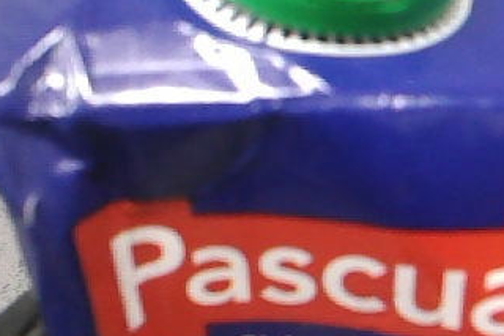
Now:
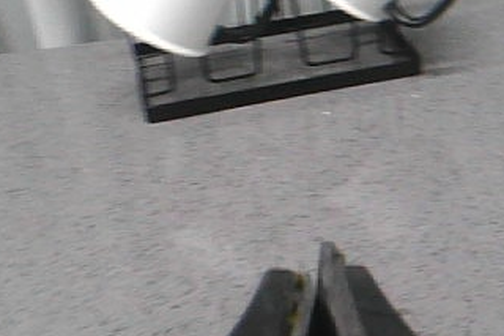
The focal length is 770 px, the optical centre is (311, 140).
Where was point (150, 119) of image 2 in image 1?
hidden
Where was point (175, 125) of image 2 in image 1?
hidden
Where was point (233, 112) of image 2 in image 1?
hidden
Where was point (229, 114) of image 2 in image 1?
hidden
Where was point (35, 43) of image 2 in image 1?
out of view
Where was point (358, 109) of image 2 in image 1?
out of view
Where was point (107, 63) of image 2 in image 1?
out of view
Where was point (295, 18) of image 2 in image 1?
out of view
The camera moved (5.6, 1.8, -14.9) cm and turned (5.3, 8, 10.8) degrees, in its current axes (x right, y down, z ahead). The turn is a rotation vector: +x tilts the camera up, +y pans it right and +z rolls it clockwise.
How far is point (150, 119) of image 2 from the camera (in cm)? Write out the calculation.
In image 1: hidden, so can't triangulate
Depth by eye ≈ 59.2 cm
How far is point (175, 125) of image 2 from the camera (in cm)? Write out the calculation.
In image 1: hidden, so can't triangulate
Depth by eye ≈ 59.0 cm
